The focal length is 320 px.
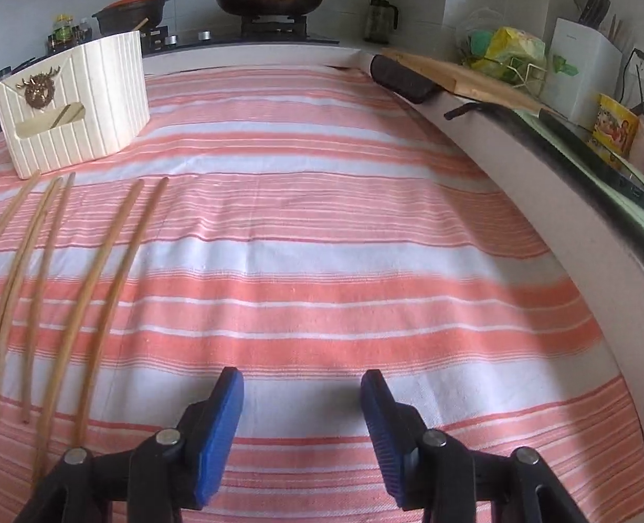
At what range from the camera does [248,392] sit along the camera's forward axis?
0.382ft

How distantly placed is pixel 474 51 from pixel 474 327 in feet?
2.466

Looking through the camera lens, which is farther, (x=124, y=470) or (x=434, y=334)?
(x=434, y=334)

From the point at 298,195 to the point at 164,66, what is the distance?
0.608 metres

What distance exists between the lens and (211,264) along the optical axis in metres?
0.164

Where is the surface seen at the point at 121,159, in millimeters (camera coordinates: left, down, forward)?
(190, -104, 257)

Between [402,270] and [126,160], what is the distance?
10.20 inches

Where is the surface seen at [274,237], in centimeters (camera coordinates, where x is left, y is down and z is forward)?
(2.7, -1.4, 18.3)

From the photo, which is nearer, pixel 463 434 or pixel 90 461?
pixel 90 461

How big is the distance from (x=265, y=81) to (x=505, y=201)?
42.9cm

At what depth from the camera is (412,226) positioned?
205 millimetres

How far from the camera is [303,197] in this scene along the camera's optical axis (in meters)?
0.216

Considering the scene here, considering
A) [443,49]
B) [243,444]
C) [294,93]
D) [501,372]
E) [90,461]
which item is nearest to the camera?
[90,461]

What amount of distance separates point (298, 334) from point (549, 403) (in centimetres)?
12.9

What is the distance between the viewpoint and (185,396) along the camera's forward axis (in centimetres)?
11.1

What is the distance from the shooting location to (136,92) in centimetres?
28.5

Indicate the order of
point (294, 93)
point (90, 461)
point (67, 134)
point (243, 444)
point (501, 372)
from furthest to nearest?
point (294, 93), point (67, 134), point (501, 372), point (243, 444), point (90, 461)

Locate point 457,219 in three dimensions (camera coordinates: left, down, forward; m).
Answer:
(-0.098, -0.032, 0.218)

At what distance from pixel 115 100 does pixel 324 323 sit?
29.2 centimetres

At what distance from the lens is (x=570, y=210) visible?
16.7cm

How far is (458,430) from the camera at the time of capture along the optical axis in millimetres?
108

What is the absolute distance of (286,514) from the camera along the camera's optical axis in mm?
83

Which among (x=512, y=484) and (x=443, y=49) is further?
(x=443, y=49)
